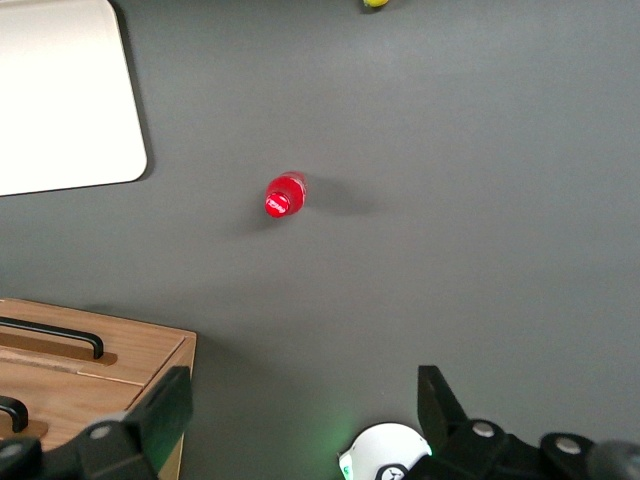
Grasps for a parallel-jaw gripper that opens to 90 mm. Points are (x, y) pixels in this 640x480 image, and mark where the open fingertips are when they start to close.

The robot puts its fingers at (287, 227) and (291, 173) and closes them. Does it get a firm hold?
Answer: Yes

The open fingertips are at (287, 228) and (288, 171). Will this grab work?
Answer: Yes

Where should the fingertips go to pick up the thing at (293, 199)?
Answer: [[282, 172], [288, 227]]

